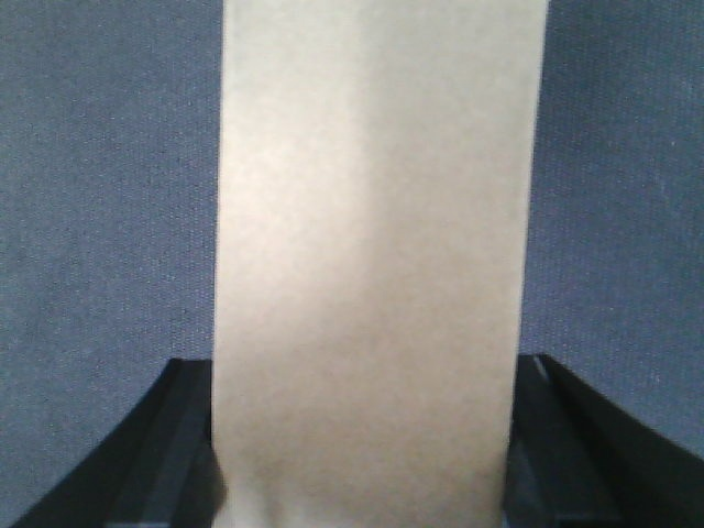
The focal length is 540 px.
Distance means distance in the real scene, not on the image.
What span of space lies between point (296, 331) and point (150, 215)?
0.203m

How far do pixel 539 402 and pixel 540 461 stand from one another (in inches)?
0.47

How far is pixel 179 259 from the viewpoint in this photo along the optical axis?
26.4 centimetres

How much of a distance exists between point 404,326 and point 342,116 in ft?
0.108

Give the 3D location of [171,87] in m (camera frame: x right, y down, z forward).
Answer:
(-0.084, -0.074, 0.256)

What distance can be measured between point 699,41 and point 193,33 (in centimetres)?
21.6

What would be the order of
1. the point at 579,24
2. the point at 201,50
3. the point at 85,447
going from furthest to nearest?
the point at 85,447
the point at 201,50
the point at 579,24

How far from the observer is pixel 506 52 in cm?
8.0

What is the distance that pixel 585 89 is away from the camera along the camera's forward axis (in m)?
0.230

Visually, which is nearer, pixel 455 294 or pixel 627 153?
pixel 455 294

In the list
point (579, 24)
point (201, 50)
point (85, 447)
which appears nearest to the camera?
point (579, 24)

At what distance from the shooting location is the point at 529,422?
0.085 meters

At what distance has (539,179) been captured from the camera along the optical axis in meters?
0.236

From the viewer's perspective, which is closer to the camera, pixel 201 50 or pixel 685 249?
pixel 685 249

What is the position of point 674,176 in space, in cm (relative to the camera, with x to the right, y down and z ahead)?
(13.4, -2.9, 22.8)

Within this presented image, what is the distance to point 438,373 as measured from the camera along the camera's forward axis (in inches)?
3.31

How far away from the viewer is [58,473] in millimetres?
280

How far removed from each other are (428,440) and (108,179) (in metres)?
0.231

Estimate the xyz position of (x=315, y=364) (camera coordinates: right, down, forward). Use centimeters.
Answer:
(-0.6, 1.8, 8.4)

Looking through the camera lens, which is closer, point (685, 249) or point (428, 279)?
point (428, 279)

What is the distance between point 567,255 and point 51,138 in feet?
0.816

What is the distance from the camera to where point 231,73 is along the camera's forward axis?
0.083m

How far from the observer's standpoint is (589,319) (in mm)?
239
